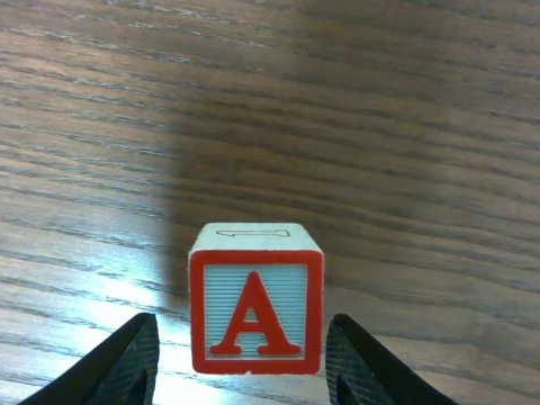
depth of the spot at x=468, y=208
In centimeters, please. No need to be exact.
about 11 cm
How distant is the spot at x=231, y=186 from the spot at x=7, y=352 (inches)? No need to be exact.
about 4 in
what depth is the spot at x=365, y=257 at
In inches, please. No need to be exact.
about 4 in
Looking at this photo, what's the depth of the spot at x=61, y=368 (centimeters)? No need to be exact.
about 11 cm
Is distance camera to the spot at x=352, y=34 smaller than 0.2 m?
yes
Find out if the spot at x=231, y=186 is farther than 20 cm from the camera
no
